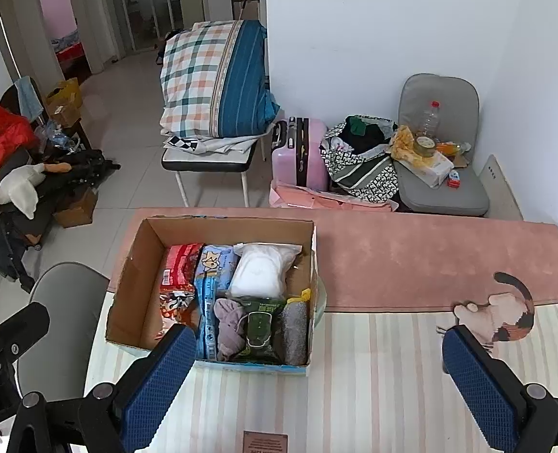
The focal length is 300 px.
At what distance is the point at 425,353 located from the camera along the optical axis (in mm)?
455

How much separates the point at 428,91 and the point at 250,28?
2.728 feet

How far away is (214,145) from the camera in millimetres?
1220

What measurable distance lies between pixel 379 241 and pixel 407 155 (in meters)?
0.66

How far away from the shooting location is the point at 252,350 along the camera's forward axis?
439 millimetres

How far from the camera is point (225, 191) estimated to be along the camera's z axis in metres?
1.72

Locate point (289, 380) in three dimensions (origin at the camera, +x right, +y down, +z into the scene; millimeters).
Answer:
(12, 258, 455)

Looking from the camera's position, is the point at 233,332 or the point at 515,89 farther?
the point at 515,89

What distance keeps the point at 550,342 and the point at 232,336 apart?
0.68m

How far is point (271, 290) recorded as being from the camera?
0.50m

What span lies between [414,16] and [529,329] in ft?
3.66

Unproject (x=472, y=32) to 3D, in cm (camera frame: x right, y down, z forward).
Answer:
(73.2, -80.0, 80.9)

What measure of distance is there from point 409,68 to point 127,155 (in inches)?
77.45

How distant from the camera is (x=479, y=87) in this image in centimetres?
99.2

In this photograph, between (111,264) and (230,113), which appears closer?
(230,113)

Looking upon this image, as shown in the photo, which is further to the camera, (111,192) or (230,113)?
(111,192)

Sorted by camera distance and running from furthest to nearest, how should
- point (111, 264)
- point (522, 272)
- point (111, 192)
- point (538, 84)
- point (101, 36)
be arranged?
1. point (101, 36)
2. point (111, 192)
3. point (111, 264)
4. point (538, 84)
5. point (522, 272)

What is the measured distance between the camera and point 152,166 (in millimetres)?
1909

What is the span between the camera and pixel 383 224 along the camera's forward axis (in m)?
0.63

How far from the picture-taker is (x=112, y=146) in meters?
2.13

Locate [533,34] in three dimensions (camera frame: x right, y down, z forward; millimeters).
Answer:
(877, -732, 601)

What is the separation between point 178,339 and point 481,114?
1496 mm

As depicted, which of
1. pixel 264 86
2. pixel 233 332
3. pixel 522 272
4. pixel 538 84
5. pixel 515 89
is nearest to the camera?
pixel 233 332
